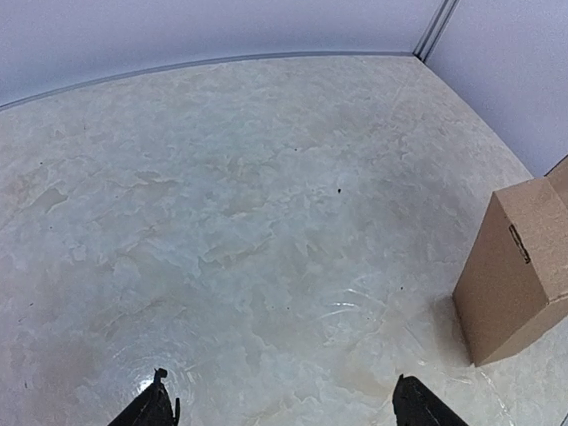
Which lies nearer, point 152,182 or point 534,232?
point 534,232

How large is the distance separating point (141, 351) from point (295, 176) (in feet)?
0.839

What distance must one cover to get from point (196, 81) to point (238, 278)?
0.310 meters

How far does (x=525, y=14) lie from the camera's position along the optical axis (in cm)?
53.8

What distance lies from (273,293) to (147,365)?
13.1 centimetres

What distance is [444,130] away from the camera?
573mm

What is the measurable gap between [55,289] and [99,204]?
3.96 inches

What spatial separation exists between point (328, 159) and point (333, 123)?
0.257ft

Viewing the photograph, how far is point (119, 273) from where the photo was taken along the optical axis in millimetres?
293

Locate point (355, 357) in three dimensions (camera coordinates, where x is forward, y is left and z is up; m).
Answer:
(0.300, -0.066, -0.131)

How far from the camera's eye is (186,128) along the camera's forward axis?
420mm

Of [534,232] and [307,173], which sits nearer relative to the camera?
[534,232]

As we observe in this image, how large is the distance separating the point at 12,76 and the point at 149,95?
0.221 m

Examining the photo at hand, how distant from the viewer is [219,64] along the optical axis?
1.706 ft

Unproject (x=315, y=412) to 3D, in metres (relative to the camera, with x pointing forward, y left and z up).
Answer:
(0.262, -0.027, -0.166)

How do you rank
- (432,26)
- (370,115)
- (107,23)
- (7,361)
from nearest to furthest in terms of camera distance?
(7,361), (107,23), (370,115), (432,26)

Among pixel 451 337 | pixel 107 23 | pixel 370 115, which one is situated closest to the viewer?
pixel 451 337

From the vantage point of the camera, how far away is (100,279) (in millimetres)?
285

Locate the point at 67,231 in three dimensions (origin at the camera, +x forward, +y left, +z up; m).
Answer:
(0.302, 0.212, -0.017)

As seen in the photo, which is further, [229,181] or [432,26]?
[432,26]

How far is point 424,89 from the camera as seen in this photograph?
2.134ft

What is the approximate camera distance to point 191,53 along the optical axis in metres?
0.531

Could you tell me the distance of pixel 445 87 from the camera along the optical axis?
691 mm
